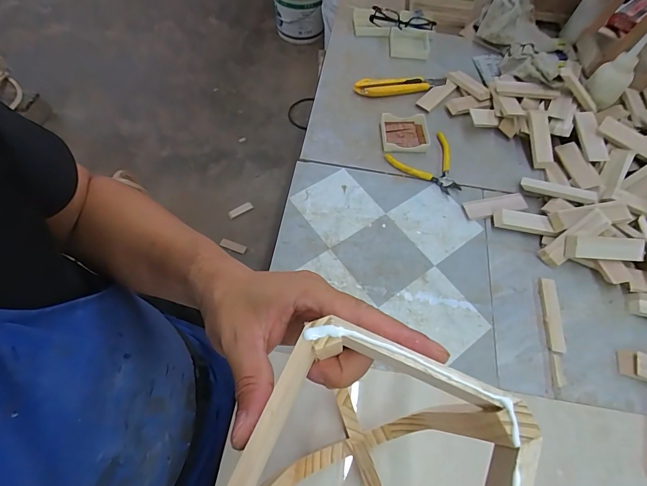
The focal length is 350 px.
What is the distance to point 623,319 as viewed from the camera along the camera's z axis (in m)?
0.468

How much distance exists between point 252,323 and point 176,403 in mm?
220

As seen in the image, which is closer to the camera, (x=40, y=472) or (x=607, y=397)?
(x=40, y=472)

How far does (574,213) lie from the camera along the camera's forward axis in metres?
0.494

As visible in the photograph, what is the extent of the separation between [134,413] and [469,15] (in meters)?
0.891

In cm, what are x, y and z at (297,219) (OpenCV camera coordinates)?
(-3.8, -3.5, 51.0)

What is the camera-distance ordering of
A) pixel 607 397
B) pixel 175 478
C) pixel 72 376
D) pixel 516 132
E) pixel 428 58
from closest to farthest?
pixel 72 376 → pixel 175 478 → pixel 607 397 → pixel 516 132 → pixel 428 58

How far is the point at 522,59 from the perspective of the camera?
0.607 m

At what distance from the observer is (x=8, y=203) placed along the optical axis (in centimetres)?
23.9

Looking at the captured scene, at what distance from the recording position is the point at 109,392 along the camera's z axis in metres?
0.272

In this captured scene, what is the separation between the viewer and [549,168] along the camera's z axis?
56.9cm

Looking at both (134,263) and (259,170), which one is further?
(259,170)

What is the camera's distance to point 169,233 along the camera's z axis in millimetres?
301

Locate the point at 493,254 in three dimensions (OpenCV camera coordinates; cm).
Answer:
(24.3, 1.6, 50.3)

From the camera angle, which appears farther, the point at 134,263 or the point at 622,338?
the point at 622,338

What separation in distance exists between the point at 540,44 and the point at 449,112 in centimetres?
32.1

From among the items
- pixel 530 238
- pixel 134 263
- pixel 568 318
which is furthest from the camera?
pixel 530 238

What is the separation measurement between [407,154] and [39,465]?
21.55 inches

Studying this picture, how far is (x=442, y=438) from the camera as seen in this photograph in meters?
0.369

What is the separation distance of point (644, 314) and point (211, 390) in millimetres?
578

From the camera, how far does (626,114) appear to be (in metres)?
0.582

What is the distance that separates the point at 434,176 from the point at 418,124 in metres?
0.109

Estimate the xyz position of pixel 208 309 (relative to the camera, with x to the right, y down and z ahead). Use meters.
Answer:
(-0.078, 0.045, 0.238)
